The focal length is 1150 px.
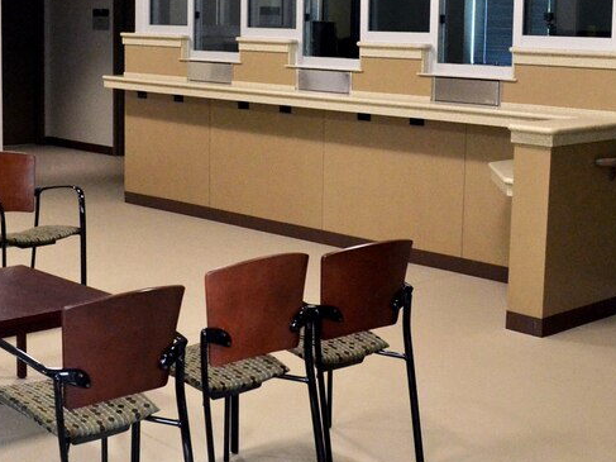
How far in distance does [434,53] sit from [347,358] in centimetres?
368

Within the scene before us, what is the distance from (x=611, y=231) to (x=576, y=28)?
1.19 m

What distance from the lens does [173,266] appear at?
7020 millimetres

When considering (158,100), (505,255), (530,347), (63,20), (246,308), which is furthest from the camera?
(63,20)

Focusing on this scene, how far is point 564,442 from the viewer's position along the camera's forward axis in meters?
4.41

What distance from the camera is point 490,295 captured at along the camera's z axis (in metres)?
6.56

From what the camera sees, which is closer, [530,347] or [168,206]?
[530,347]

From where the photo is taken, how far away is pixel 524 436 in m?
4.45

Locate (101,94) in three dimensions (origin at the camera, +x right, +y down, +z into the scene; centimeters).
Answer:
(-223, -147, 1221)

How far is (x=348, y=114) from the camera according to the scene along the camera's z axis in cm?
758

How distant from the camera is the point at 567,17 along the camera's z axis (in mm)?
6516

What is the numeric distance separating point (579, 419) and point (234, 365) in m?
1.62

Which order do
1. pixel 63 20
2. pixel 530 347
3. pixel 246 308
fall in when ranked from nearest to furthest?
1. pixel 246 308
2. pixel 530 347
3. pixel 63 20

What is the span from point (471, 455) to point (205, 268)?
3.00 metres

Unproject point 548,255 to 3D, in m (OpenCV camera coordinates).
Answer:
(1.15, 0.11, 5.65)

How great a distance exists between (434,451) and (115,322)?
1.62 meters

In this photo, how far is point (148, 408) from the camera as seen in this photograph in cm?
337

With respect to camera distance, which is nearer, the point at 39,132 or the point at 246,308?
the point at 246,308

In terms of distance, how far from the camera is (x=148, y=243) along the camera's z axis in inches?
302

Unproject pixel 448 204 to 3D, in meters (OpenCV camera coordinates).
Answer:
(0.85, -0.17, 7.08)

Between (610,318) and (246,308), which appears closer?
(246,308)

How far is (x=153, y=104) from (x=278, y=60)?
4.91 ft

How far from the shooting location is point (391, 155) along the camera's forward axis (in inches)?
290
